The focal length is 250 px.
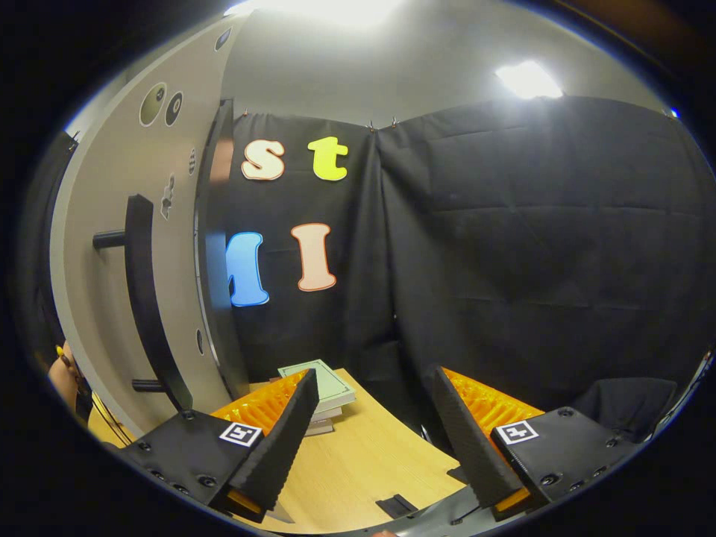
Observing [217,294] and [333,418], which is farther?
[333,418]

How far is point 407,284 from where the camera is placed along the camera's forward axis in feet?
2.91

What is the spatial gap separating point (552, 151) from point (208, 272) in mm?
987

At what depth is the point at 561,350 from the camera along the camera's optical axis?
0.48 metres

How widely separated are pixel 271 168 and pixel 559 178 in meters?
1.03

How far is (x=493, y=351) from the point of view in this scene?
0.64 m

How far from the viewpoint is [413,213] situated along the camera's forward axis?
0.88m

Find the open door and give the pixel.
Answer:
[119,246]

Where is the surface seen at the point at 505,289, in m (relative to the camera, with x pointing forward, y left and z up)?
(0.629, -0.451, -0.070)

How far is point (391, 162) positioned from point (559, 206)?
722 mm

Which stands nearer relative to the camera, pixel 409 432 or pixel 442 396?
pixel 442 396

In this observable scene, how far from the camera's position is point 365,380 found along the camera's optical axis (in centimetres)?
99.7

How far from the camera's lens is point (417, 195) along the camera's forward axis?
86.1 cm

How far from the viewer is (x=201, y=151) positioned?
0.960ft

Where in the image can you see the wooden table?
(373,477)

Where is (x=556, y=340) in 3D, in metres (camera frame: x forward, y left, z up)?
(0.498, -0.588, -0.243)

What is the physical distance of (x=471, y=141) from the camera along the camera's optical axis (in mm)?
683

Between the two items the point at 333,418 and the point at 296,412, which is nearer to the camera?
the point at 296,412

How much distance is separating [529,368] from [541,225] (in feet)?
1.68
